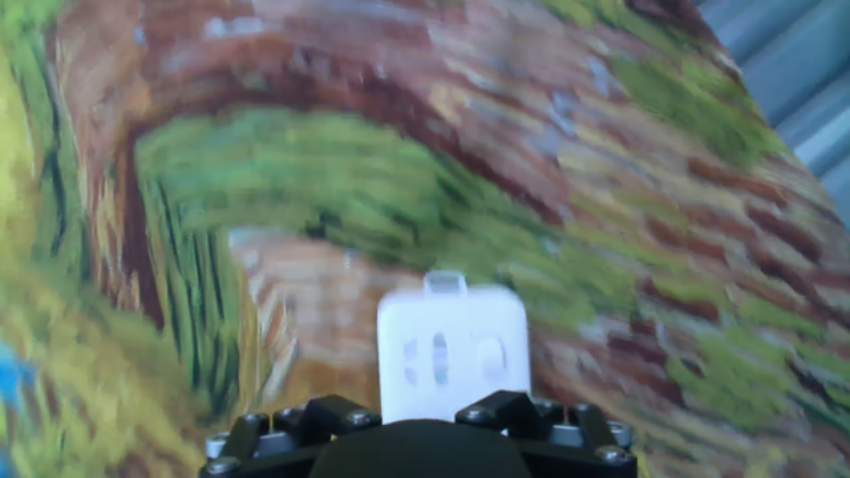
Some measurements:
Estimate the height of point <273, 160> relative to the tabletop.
0.0 cm
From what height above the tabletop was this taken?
32.2 cm
